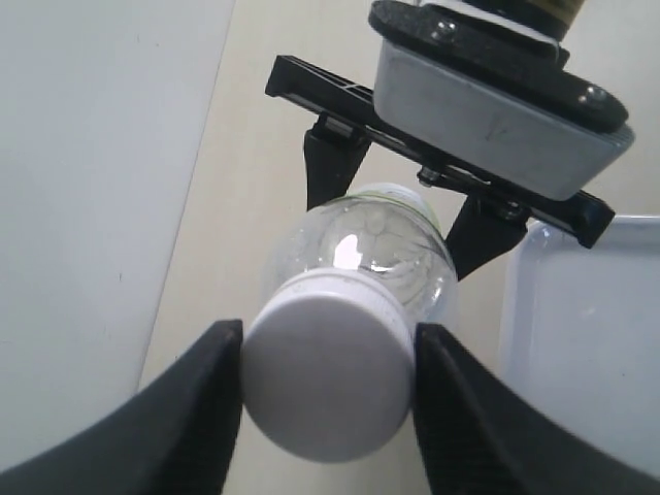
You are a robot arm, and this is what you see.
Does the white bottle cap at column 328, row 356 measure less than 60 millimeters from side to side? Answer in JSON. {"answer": true}
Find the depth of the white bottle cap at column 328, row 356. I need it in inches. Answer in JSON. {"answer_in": 4.0}
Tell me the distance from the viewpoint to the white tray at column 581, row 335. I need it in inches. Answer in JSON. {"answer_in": 11.3}
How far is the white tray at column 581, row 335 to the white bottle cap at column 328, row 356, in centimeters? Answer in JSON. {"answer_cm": 23.5}
